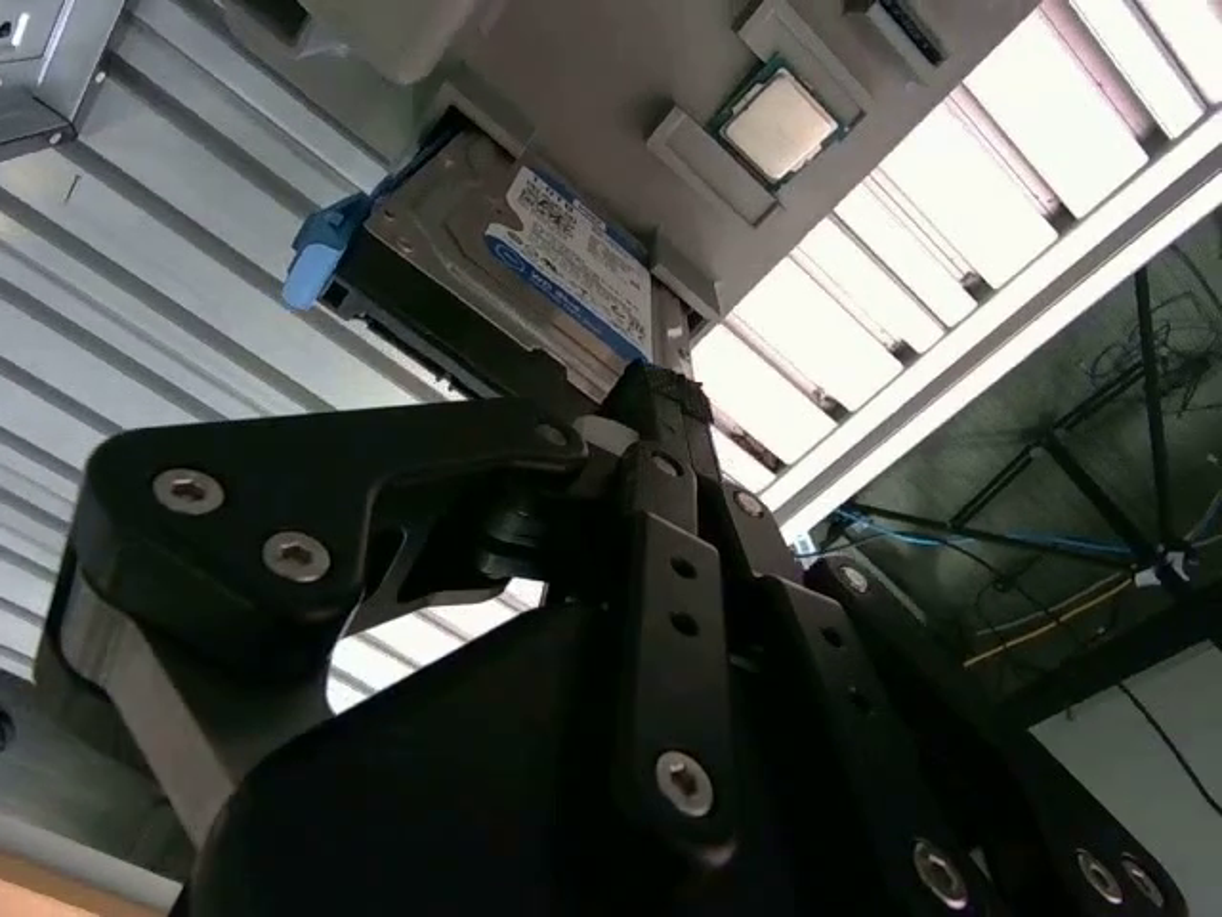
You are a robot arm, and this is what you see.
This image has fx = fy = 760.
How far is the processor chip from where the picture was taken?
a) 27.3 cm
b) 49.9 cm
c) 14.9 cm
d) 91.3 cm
a
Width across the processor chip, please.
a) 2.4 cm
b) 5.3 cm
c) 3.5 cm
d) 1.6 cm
c
